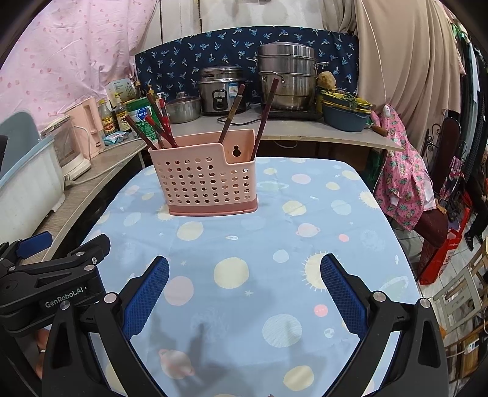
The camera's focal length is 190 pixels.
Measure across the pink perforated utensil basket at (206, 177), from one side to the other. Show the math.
Actual size ≈ 16.0 cm
Edge pixels: (200, 133), (208, 215)
Size in pixels = √((208 − 200)² + (215 − 133)²) = 82 px
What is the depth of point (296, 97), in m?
0.714
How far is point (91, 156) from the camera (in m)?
0.561
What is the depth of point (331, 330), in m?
0.184
